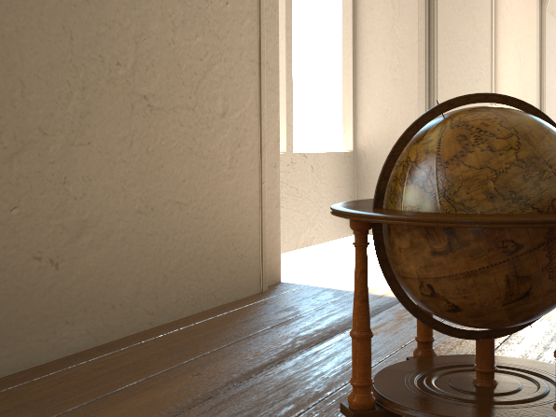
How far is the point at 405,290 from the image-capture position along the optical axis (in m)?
3.33

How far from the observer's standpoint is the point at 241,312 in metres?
6.18

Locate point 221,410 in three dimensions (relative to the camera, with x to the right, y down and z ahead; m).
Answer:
(-0.26, 0.94, 3.92)

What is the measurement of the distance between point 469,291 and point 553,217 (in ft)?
1.49

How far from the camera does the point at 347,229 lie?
11.0m

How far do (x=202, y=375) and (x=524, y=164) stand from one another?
7.44 ft

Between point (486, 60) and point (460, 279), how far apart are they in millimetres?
11075

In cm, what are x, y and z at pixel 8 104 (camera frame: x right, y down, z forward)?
(-145, -56, 451)

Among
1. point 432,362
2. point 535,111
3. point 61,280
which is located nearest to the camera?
point 535,111

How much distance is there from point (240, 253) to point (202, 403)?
2717 mm

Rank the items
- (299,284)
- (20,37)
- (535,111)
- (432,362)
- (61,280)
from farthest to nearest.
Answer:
1. (299,284)
2. (61,280)
3. (20,37)
4. (432,362)
5. (535,111)

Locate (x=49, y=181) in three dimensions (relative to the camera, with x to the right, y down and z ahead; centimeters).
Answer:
(-130, -16, 480)

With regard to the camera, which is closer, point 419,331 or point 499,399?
point 499,399

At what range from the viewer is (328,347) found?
16.6 ft

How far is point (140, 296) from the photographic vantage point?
18.3 ft

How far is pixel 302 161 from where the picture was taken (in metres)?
9.82

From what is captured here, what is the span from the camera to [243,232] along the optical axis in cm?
671

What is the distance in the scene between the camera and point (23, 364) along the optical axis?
469 centimetres

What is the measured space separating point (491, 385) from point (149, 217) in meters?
2.91

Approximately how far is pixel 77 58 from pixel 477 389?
9.98 ft

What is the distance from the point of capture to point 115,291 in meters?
5.34

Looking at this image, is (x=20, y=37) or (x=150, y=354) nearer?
(x=20, y=37)

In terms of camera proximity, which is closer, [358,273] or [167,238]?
[358,273]
